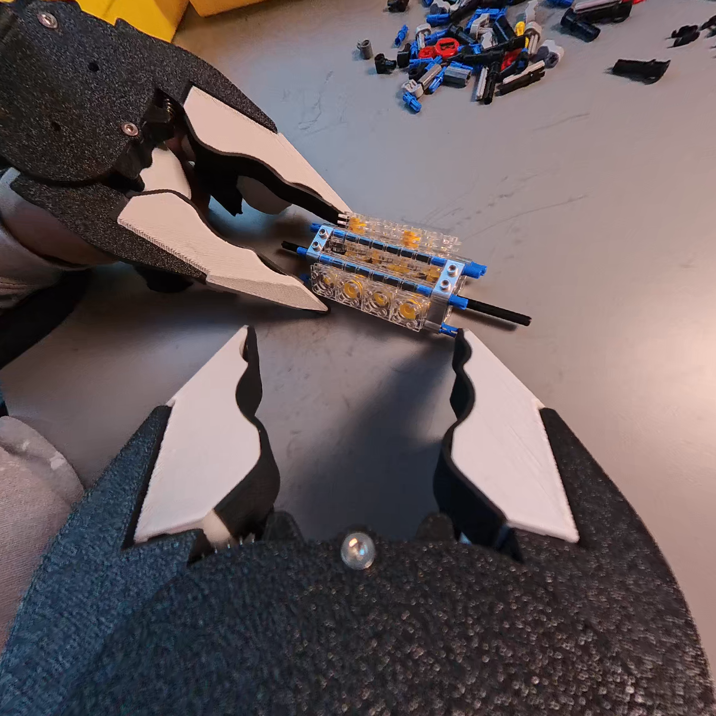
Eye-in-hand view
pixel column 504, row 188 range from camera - 6.6 in
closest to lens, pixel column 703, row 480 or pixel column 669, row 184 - Pixel column 703, row 480
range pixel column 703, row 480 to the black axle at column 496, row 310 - 3.9 in
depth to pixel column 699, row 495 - 4.5 in
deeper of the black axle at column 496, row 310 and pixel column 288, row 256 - Pixel column 288, row 256
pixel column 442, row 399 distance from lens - 5.9 in
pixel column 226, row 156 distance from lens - 5.8 in
